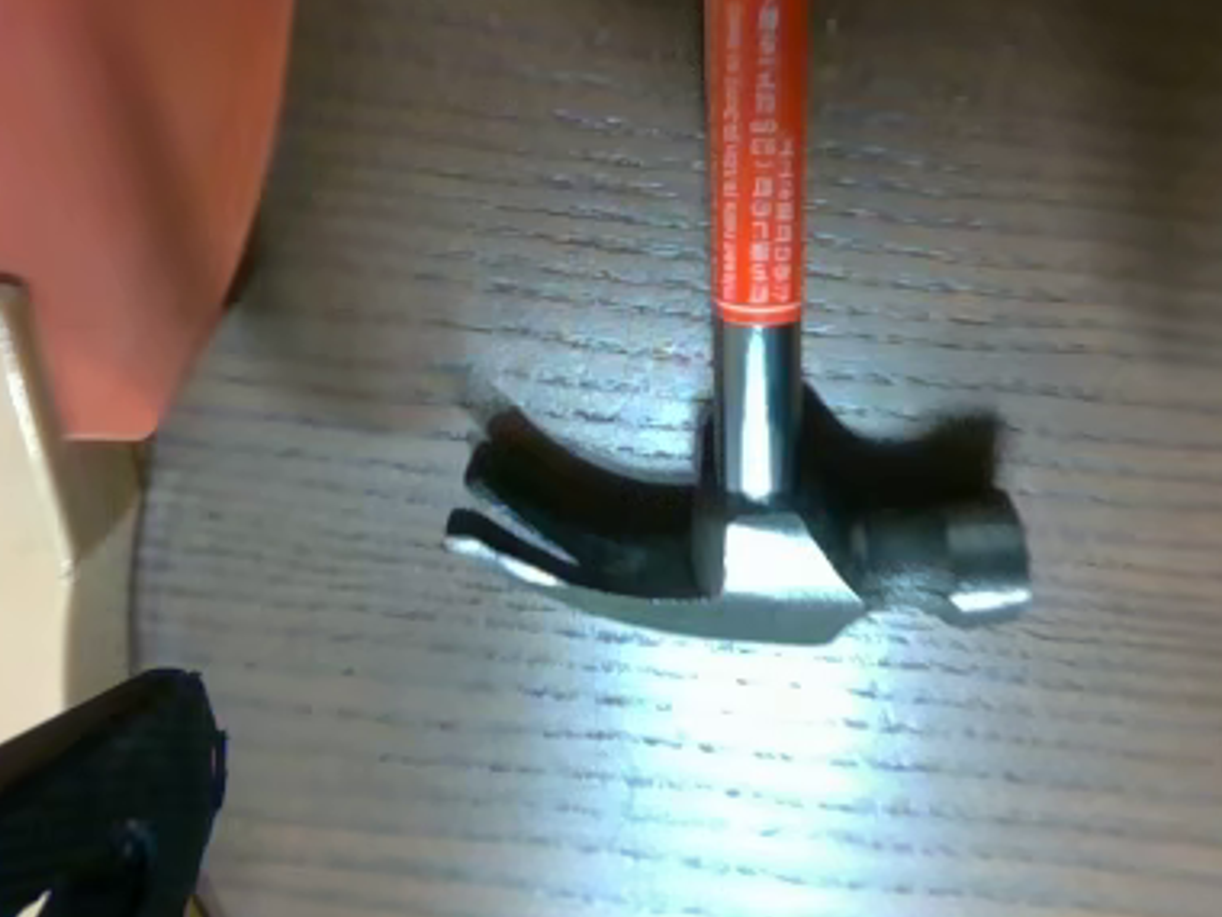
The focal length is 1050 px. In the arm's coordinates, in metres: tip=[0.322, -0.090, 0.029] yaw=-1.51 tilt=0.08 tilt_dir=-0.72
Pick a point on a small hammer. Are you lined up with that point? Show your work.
Small hammer: at (834, 526)
Where the gripper would land: (710, 573)
Gap right in the image ≈ 0.014 m
Gap up in the image ≈ 0.003 m
Image right, in the arm's axes = (cos(yaw), sin(yaw)) = (cos(-1.51), sin(-1.51)) = (0.061, -0.998)
Image up, in the arm's axes = (-sin(yaw), cos(yaw)) = (0.998, 0.061)
Move = gap right · image right + gap up · image up = 0.014 · (0.061, -0.998) + 0.003 · (0.998, 0.061) = (0.004, -0.014) m
New position = tip + move = (0.322, -0.090) + (0.004, -0.014) = (0.326, -0.104) m
Length of the move = √(0.004² + (-0.014)²) = 0.015 m
Lined up (within 0.02 m)? 0.015 < 0.02, so yes
